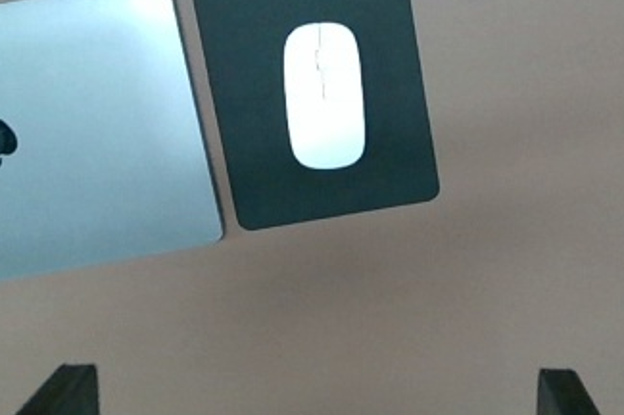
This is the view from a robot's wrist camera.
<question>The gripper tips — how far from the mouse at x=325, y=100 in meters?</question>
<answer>I estimate 0.415 meters.</answer>
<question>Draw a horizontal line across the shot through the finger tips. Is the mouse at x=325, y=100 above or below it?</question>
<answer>The mouse at x=325, y=100 appears above the finger tips in the shot.</answer>
